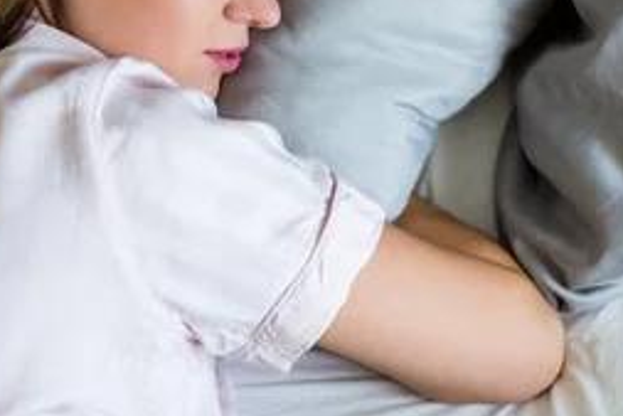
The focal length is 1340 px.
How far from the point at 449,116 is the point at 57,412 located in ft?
1.43

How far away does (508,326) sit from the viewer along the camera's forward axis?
3.32 ft

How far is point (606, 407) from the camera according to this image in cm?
102

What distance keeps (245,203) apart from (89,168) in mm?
101

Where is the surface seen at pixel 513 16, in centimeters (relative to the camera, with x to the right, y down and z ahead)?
(16, -16, 108)

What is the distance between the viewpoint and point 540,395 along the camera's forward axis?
106cm

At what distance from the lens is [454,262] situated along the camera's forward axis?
100 centimetres

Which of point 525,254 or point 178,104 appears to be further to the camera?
point 525,254

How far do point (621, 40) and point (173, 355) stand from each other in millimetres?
399

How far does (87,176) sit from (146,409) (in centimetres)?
18

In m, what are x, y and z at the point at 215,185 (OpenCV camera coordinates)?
(-0.06, -0.01, 0.87)

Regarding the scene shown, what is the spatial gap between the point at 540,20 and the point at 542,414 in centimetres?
33

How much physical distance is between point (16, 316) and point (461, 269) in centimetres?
33

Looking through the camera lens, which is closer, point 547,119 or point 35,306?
point 35,306

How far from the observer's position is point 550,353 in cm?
104

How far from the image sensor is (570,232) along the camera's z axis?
1.05 meters

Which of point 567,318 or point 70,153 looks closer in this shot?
point 70,153

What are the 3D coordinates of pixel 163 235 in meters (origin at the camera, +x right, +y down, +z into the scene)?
(-0.09, 0.02, 0.88)

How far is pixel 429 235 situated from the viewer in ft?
3.66

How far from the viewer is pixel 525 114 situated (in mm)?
1079

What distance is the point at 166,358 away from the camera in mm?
937
